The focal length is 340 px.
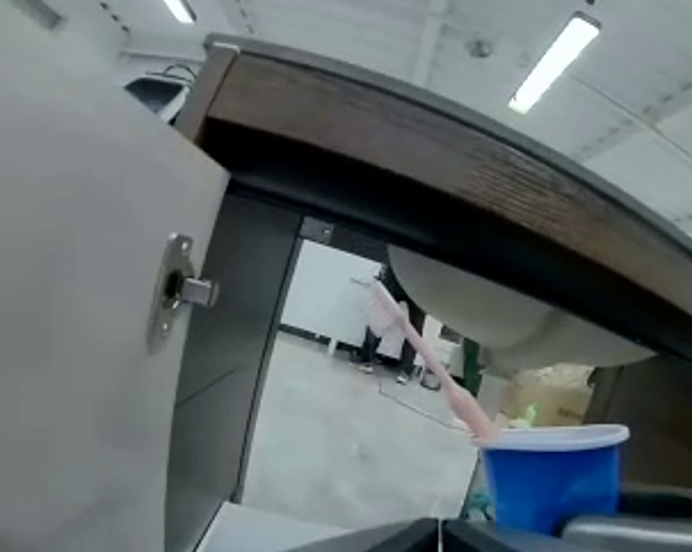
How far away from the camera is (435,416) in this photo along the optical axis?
2098mm

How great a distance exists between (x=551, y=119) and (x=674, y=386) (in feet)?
11.320

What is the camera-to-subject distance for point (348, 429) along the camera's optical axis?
1.514 meters

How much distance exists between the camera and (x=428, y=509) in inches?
37.17

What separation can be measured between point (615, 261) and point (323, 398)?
6.183ft

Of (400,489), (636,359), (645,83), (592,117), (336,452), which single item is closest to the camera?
(636,359)

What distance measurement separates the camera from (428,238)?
0.753 feet

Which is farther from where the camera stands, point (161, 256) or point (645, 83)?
point (645, 83)

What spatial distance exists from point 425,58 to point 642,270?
3231 millimetres

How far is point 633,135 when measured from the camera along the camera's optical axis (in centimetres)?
239.0

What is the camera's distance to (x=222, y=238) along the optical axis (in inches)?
12.62

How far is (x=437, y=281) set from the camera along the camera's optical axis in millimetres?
389

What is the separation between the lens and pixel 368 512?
34.52 inches

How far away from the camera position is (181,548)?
13.06 inches

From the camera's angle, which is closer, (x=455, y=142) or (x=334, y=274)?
(x=455, y=142)

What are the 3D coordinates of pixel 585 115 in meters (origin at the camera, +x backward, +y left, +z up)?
(-2.708, -2.107, 1.630)

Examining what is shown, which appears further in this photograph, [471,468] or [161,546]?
[471,468]

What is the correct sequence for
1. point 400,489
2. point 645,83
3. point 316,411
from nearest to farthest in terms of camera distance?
1. point 400,489
2. point 316,411
3. point 645,83

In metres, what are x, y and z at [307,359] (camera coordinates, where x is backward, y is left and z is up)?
(-2.815, 0.331, -0.669)

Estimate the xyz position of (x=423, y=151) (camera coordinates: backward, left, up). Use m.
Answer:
(-0.220, -0.047, 0.081)

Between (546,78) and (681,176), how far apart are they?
201.3cm

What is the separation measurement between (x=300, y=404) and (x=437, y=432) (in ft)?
2.587

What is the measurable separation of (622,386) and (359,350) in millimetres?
2831
